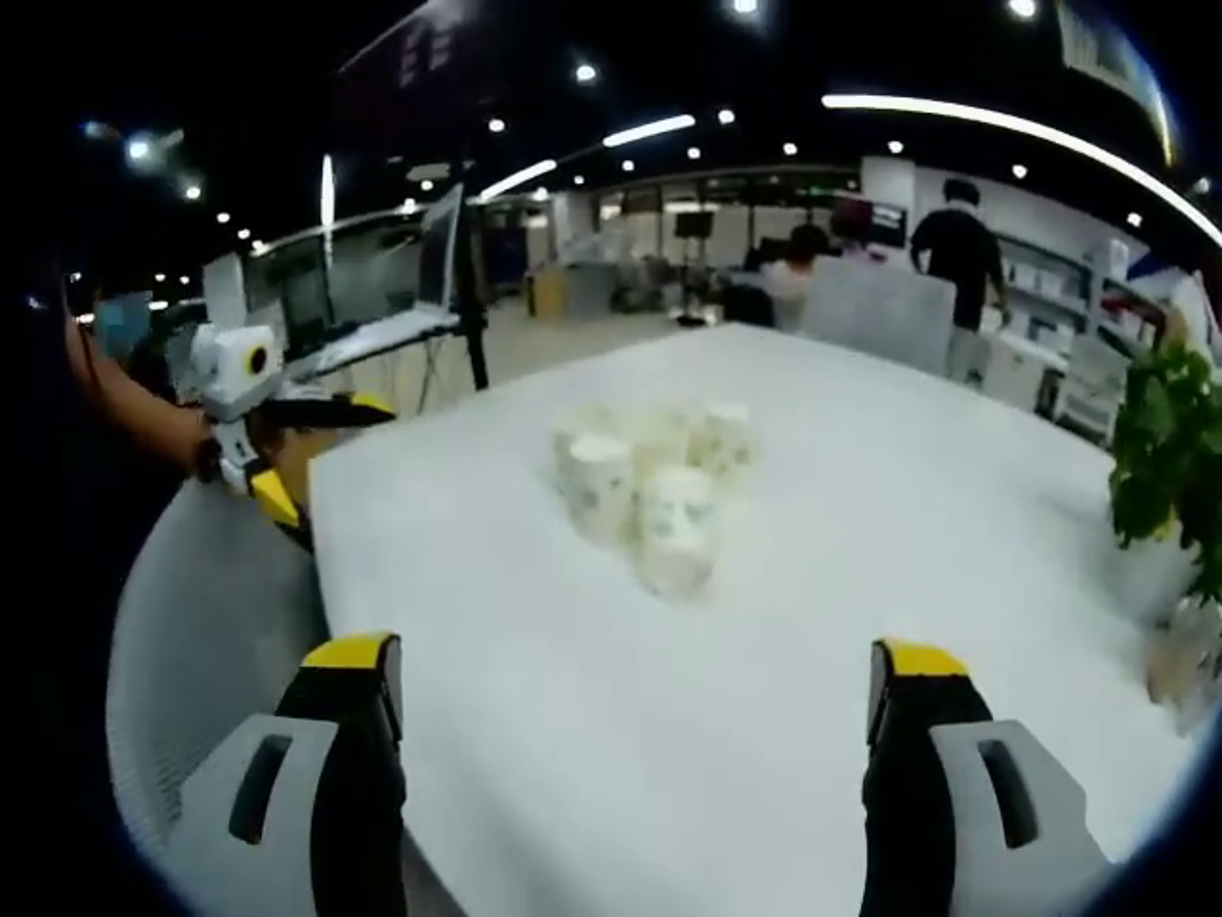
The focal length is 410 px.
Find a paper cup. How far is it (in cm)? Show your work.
Location: (596, 486)
Opposite edges: (597, 436), (597, 541)
Size in pixels = 541 - 436 = 105 px
Actual size ≈ 9.3 cm
Depth = focal length * actual size / size in pixels = 410 * 9.3 / 105 = 36.3 cm
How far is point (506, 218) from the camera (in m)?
4.521
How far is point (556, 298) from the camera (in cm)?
480.2
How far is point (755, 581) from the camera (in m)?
0.309
